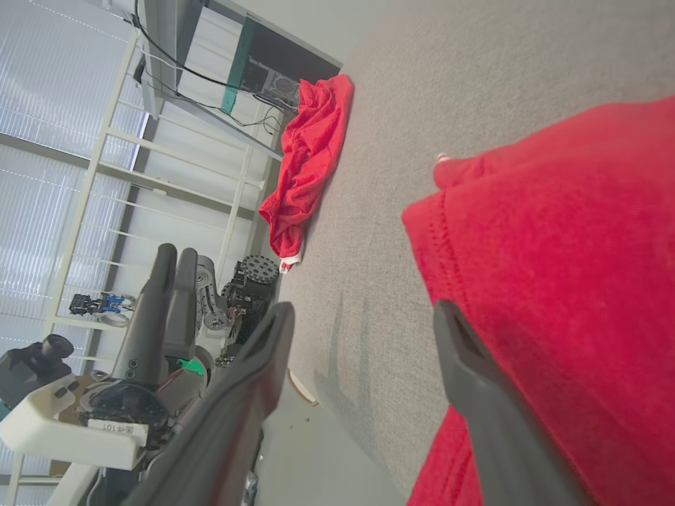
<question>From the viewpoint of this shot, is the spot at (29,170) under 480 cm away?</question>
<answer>Yes</answer>
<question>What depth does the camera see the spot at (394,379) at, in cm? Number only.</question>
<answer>20.0</answer>
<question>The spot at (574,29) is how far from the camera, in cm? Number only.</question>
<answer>13.9</answer>
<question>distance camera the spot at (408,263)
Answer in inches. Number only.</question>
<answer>8.2</answer>
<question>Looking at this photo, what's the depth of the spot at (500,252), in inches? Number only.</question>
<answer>4.0</answer>
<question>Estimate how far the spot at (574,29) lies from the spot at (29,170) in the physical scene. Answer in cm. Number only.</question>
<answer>260.0</answer>
